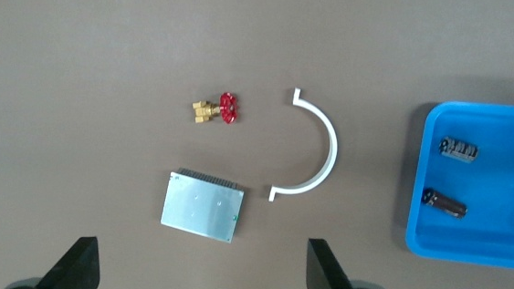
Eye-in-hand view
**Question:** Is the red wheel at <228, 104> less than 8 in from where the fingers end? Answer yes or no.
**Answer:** No

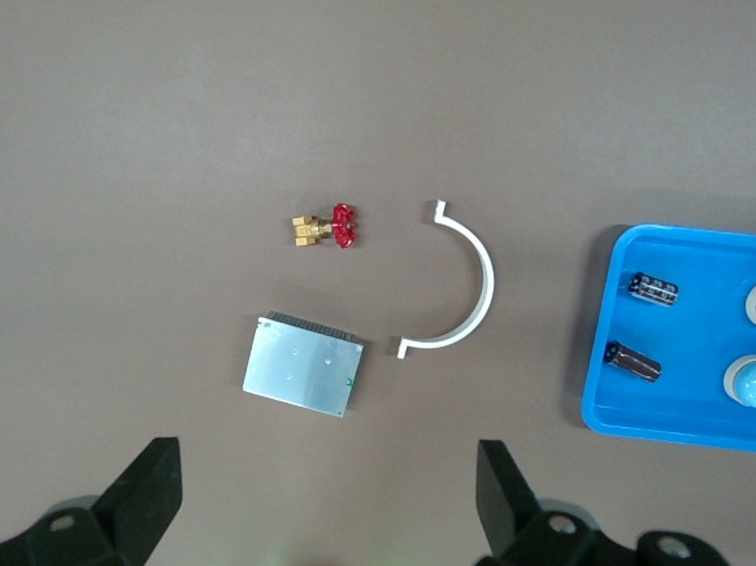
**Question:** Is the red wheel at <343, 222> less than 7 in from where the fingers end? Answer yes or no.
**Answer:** No

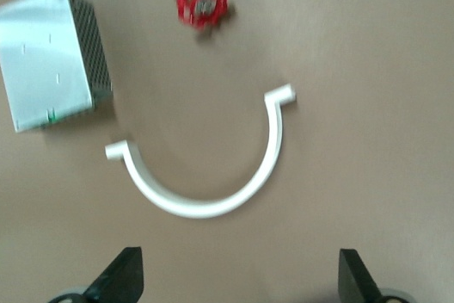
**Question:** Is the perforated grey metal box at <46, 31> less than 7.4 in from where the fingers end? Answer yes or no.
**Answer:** No

